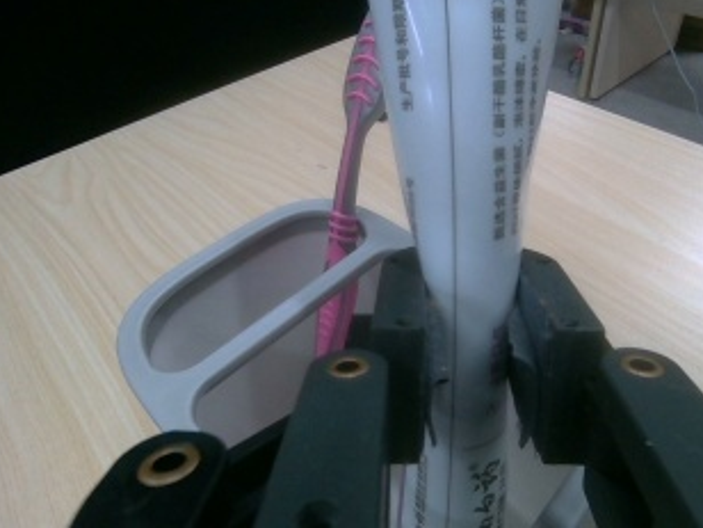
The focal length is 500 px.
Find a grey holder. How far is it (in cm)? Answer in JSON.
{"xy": [227, 371], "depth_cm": 11.8}
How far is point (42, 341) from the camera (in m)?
0.267
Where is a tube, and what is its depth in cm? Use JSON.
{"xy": [462, 129], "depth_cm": 7.0}
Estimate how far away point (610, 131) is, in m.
0.384
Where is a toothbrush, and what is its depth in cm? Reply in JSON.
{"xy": [343, 248], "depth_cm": 14.1}
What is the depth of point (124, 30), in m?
0.459
